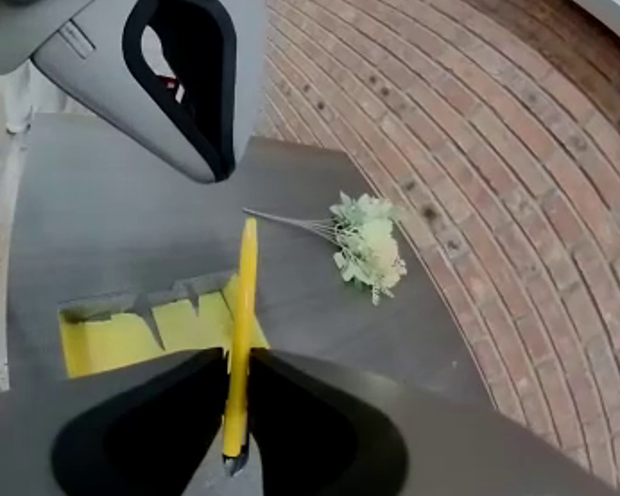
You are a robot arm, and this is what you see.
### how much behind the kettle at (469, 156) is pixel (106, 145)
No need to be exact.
I can't answer that: there isn't a kettle in the photo.

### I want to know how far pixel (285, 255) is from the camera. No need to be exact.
Roughly 454 mm.

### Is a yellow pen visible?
Yes.

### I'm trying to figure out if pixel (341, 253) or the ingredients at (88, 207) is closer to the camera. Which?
The camera can't see the ingredients from here.

